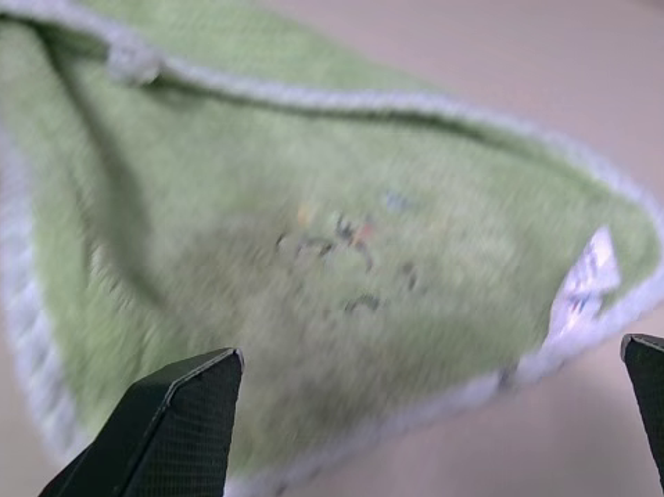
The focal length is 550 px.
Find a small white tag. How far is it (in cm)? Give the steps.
Pixel: (582, 285)
Endpoints: (566, 278), (602, 301)
Size in the image = √((602 − 566)² + (301 − 278)²) = 43 px
Actual size ≈ 1.5 cm
Depth = focal length × actual size ÷ size in the image = 550 × 1.5 ÷ 43 = 19.2 cm
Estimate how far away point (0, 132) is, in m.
0.184
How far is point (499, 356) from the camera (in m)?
0.167
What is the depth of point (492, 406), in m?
0.156
